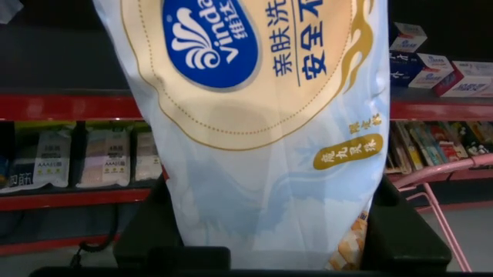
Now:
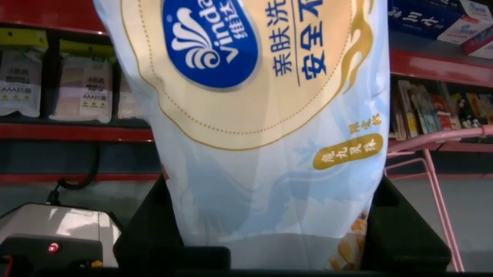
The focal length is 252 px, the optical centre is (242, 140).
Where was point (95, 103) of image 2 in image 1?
[116, 169]
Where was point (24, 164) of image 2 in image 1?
[49, 230]
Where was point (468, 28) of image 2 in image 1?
[432, 75]
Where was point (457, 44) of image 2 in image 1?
[428, 88]
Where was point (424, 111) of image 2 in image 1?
[426, 143]
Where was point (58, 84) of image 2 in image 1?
[84, 155]
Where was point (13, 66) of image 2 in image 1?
[47, 144]
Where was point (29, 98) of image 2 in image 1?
[60, 171]
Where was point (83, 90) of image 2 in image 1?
[105, 158]
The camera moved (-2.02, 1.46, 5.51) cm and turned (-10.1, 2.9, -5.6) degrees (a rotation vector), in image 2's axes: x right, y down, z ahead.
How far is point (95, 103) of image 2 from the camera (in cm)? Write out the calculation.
Match in image 1: (116, 169)
Lens distortion: small
With the camera's turn undone = (116, 169) rotated by (10.1, -2.9, 5.6) degrees = (100, 111)
Disparity in y = 111 - 103 = 8 px, too small to triangulate
Depth by eye ~ 63.7 cm
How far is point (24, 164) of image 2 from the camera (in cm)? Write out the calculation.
Match in image 1: (49, 230)
Lens distortion: small
With the camera's turn undone = (49, 230) rotated by (10.1, -2.9, 5.6) degrees = (30, 166)
Disparity in x = 30 - 24 = 6 px, too small to triangulate
Depth by eye ~ 91.8 cm
